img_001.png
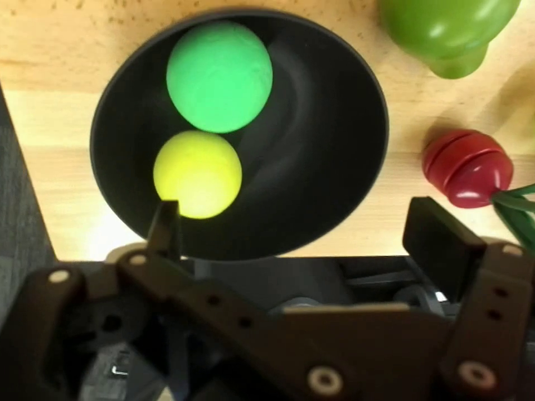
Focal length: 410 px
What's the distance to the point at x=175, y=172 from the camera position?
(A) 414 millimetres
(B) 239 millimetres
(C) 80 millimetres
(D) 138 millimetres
B
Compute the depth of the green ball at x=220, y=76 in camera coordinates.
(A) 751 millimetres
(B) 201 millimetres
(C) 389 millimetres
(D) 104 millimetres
B
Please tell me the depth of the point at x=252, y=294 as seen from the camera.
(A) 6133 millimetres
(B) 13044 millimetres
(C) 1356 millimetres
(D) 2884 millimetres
C
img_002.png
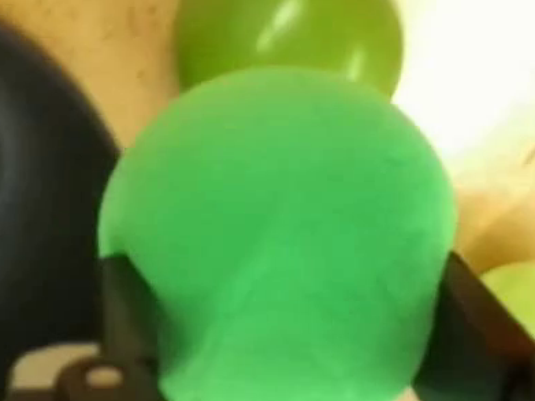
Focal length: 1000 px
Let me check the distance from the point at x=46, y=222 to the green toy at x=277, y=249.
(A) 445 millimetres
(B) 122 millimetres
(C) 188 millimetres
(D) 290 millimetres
C
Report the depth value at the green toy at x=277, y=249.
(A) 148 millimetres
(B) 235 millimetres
A
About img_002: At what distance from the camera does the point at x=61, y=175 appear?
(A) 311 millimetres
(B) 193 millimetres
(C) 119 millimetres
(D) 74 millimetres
A
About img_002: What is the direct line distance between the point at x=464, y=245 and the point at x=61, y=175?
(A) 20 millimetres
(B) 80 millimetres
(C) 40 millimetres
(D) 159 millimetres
D
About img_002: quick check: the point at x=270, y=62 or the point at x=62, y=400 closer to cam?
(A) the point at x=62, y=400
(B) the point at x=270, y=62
A
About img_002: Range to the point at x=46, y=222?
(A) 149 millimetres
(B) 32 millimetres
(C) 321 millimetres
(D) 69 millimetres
C
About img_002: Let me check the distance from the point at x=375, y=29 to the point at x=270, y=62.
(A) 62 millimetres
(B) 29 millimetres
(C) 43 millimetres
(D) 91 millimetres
B
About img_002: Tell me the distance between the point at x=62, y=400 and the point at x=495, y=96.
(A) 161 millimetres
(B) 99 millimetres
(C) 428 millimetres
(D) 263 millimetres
D
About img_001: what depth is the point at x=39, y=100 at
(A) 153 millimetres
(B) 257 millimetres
B
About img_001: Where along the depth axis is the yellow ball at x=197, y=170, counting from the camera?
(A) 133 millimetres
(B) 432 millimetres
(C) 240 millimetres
C
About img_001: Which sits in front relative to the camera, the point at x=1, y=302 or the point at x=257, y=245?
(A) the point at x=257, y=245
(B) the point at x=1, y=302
A
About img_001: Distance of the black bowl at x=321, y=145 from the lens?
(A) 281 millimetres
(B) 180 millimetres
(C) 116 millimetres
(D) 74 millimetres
A
